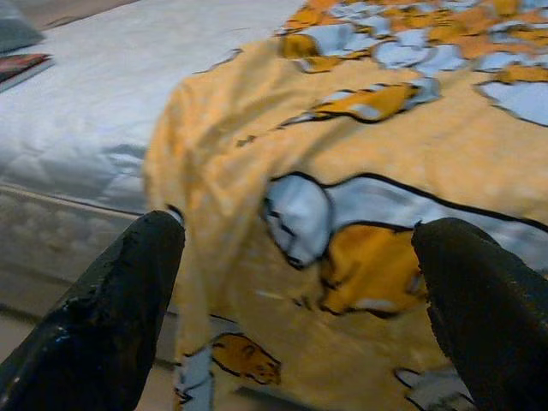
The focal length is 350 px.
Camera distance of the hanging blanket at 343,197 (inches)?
Roughly 15.2 inches from the viewpoint.
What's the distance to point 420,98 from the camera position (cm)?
I'd estimate 47.5 centimeters.
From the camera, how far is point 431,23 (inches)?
It's 31.0 inches away.
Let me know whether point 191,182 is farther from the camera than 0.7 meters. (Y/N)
N
